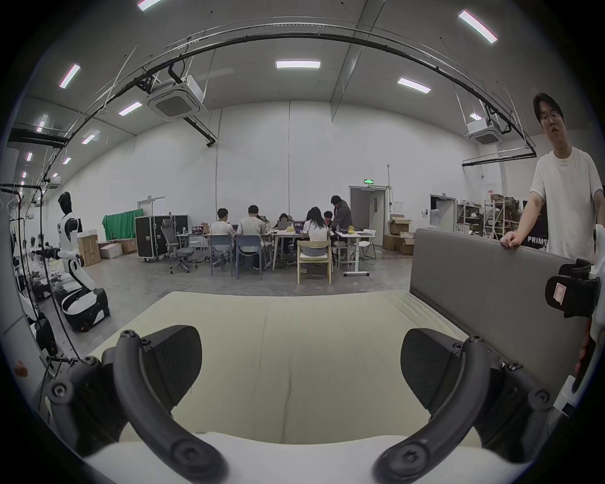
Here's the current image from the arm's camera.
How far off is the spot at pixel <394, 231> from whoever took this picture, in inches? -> About 221.8 in
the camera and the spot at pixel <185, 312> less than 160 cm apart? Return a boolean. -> True
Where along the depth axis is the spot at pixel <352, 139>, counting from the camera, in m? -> About 5.626 m
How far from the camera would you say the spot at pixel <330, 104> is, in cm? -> About 537.8 cm
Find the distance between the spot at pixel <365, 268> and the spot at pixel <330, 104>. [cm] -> About 600.5 cm
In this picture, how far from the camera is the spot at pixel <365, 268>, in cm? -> About 369.1 cm
